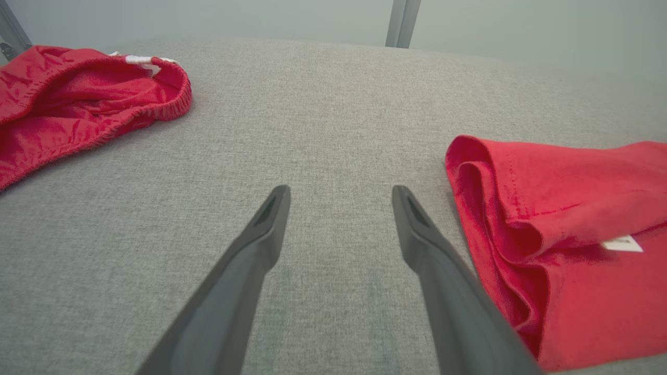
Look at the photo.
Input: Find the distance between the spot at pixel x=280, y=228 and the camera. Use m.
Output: 0.089 metres
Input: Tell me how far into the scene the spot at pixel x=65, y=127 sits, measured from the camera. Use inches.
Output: 7.2 inches
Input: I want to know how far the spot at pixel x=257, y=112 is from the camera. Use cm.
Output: 22.5 centimetres
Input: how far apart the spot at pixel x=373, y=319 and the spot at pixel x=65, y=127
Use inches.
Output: 10.1 inches
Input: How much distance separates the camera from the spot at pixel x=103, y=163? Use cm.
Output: 17.6 centimetres
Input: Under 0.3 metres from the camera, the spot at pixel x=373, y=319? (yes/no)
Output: yes
